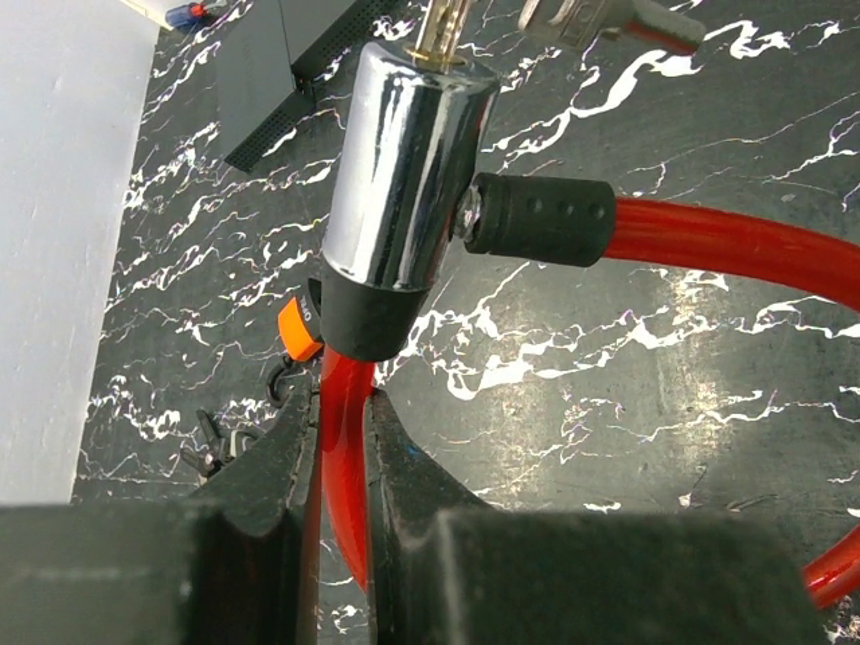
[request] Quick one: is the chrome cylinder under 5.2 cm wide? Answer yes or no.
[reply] yes
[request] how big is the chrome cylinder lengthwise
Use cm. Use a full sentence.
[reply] End to end, the chrome cylinder spans about 4 cm.
